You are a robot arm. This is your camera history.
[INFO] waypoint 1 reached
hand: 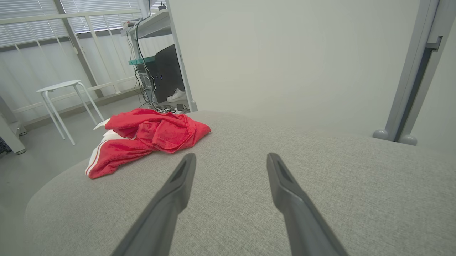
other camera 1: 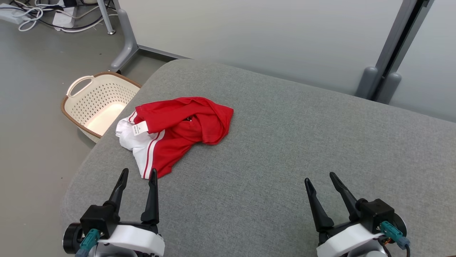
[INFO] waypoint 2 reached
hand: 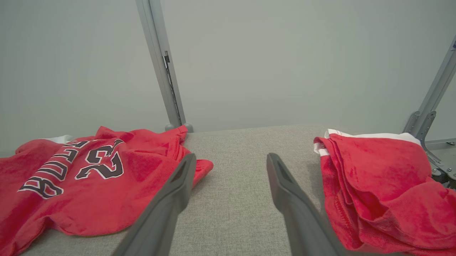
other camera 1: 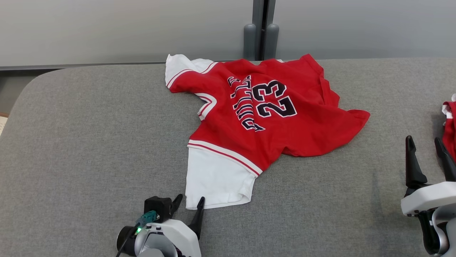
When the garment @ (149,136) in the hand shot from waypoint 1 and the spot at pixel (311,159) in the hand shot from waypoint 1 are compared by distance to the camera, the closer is the spot at pixel (311,159) in the hand shot from waypoint 1.
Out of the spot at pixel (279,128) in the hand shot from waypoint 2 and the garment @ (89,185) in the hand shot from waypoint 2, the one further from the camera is the spot at pixel (279,128) in the hand shot from waypoint 2.
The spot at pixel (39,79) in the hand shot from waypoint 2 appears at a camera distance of 59 cm.
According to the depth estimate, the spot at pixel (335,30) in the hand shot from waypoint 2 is 53 cm from the camera.
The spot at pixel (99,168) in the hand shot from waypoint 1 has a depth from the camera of 31 cm.
